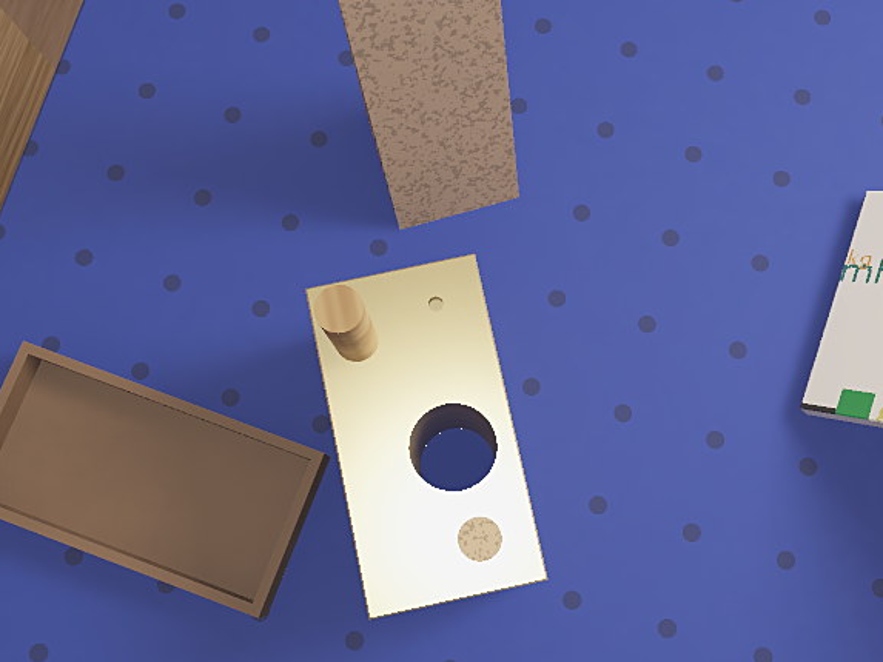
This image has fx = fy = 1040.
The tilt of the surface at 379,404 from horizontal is 0 deg.
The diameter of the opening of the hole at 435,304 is 0.004 meters.
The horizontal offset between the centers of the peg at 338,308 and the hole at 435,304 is 0.024 meters.
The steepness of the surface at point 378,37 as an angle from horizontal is 71 deg.
